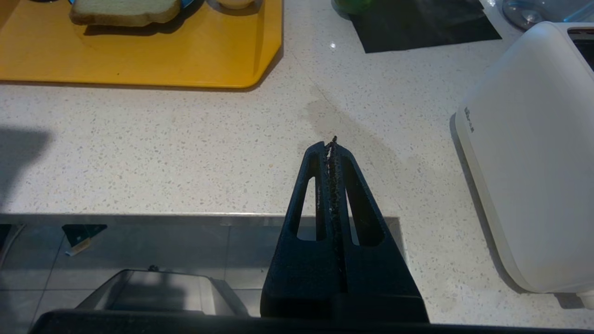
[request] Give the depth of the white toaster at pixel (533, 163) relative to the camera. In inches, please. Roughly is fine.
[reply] Approximately 11 inches.
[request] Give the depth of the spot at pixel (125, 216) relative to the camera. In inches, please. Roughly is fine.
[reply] Approximately 13 inches.
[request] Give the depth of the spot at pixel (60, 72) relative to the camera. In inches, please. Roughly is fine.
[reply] Approximately 16 inches.
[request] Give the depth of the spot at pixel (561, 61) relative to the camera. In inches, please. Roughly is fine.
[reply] Approximately 10 inches.
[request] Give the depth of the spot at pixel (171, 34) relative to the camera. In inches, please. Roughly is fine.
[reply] Approximately 17 inches.
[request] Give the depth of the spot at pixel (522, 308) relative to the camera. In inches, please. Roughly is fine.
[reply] Approximately 12 inches.
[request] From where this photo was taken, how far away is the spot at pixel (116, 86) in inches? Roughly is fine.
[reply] Approximately 15 inches.
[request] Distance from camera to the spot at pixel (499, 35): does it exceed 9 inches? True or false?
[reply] True.
